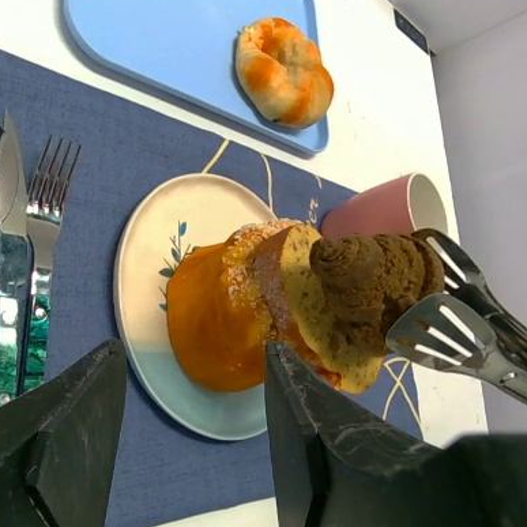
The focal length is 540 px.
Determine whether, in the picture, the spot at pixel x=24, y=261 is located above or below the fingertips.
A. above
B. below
A. above
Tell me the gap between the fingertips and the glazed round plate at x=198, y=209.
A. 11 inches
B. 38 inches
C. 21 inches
A. 11 inches
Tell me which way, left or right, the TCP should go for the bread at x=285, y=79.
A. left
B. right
B. right
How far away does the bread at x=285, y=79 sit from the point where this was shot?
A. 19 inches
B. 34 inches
A. 19 inches
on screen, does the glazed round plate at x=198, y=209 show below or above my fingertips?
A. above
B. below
A. above
